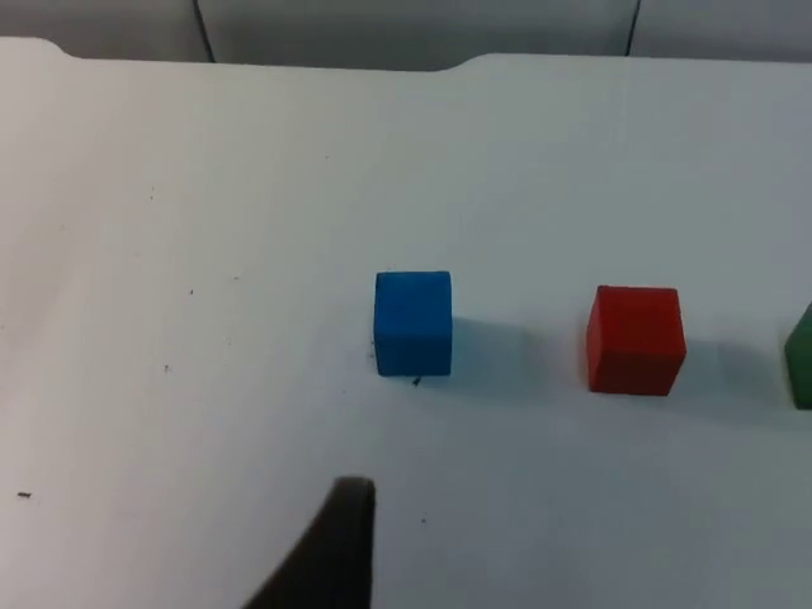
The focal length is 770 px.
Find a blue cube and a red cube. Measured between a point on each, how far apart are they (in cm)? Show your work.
Blue cube: pixel (412, 322), depth ~ 47.4 cm
Red cube: pixel (635, 339), depth ~ 46.5 cm
Difference in the image plane ~ 13.3 cm
Depth difference = 47.4 - 46.5 = 0.9 cm
Total distance = sqrt(difference in the image plane**2 + depth difference**2) = sqrt(13.3**2 + 0.9**2) = 13.3 cm
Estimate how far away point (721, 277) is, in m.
0.55
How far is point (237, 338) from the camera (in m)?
0.54
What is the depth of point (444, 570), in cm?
44.0
